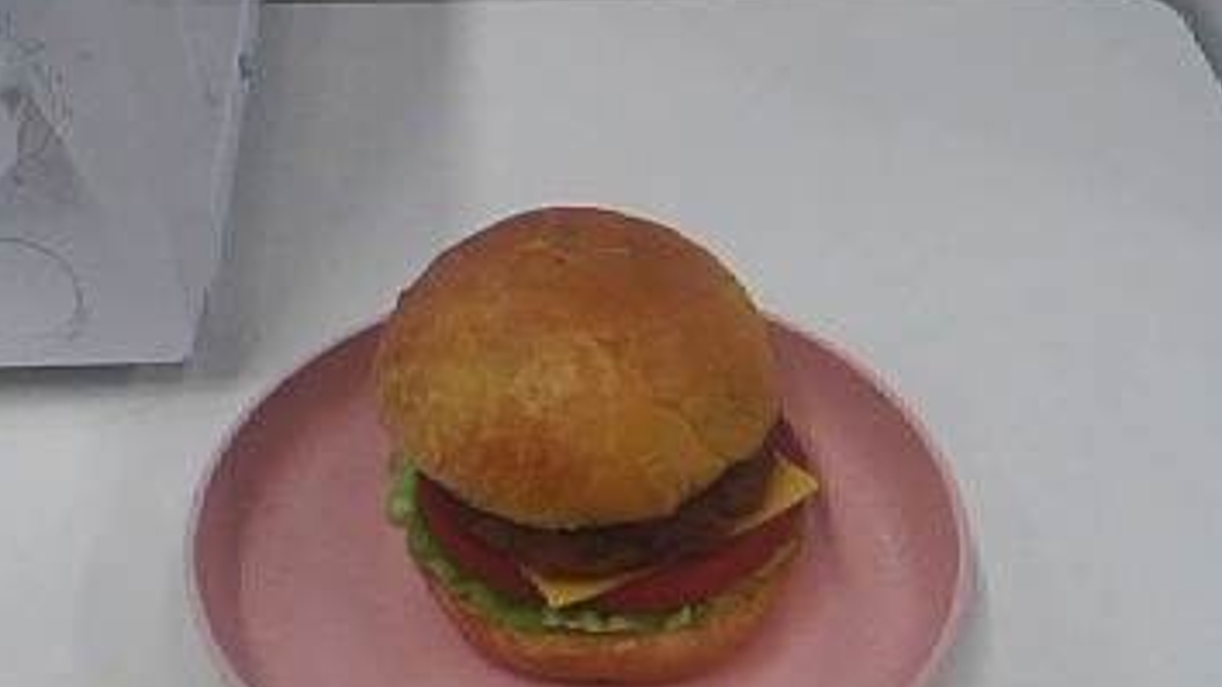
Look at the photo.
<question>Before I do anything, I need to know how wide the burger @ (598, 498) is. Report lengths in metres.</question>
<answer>0.106 m.</answer>
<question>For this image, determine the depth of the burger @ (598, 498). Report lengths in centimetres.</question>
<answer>41.0 cm.</answer>
